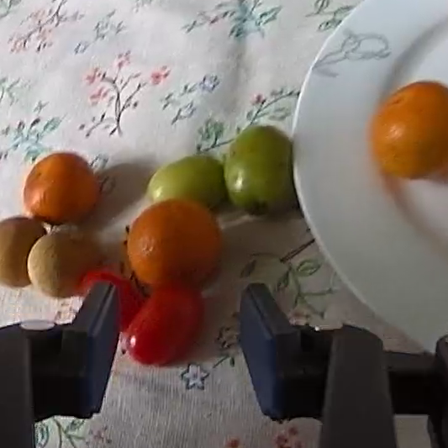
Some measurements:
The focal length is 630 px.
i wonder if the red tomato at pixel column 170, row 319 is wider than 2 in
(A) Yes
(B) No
(B)
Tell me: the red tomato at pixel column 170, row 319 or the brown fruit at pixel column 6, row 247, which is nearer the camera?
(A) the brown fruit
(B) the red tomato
(B)
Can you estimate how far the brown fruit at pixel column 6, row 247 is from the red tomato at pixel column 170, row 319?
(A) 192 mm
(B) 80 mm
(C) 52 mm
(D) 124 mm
(B)
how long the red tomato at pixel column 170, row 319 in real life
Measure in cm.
2.9 cm
